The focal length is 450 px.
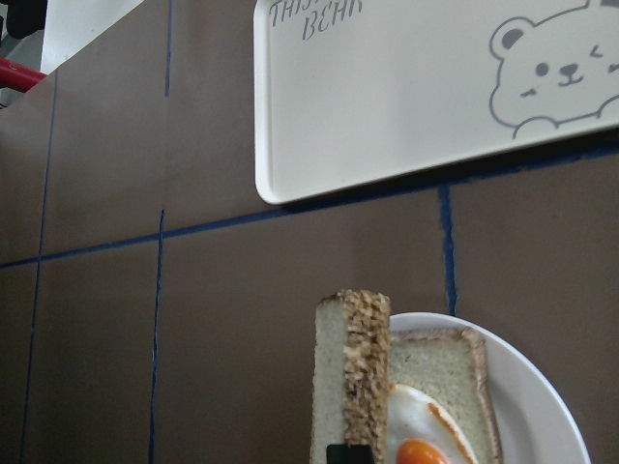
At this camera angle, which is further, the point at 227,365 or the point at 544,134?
the point at 227,365

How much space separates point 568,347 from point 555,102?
0.566ft

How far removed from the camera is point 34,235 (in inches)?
35.21

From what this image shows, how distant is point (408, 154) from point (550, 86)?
0.12 m

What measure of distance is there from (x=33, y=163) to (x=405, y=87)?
87.1 centimetres

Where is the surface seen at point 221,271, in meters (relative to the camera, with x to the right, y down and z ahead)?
(-0.104, 0.048, 0.526)

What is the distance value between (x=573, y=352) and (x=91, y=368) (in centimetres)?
65.3

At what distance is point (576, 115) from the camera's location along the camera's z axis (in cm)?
31.3

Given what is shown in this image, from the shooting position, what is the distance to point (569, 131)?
31.2 cm

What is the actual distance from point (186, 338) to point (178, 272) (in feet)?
0.28

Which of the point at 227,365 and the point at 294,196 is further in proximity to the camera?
the point at 227,365

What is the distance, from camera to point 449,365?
1.001ft

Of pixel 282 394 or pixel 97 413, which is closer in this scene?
pixel 282 394

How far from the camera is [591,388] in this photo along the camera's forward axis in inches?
11.31

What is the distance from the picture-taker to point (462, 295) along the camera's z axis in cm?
34.7

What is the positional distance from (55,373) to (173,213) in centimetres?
39.3

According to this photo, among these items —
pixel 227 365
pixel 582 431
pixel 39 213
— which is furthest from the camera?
pixel 39 213

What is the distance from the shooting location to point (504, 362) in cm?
29.7

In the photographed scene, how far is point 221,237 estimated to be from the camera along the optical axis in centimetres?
53.6

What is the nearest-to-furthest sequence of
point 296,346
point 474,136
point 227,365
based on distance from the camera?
point 474,136, point 296,346, point 227,365

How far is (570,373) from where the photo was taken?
29.6 cm

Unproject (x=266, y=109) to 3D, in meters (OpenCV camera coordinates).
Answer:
(-0.050, -0.137, 0.508)

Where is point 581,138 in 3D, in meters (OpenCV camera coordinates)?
(0.188, -0.064, 0.310)
